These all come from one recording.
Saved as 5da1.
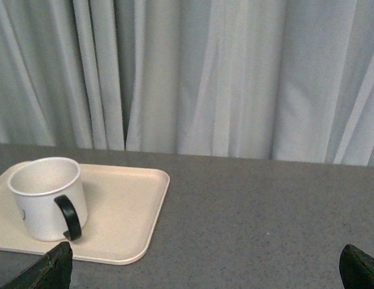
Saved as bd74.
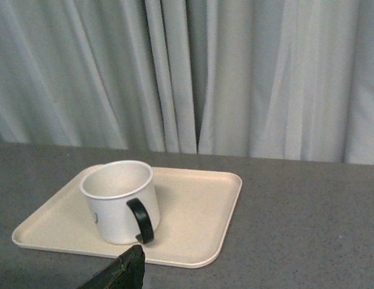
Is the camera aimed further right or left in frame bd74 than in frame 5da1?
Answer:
left
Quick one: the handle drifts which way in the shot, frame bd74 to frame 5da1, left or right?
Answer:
left
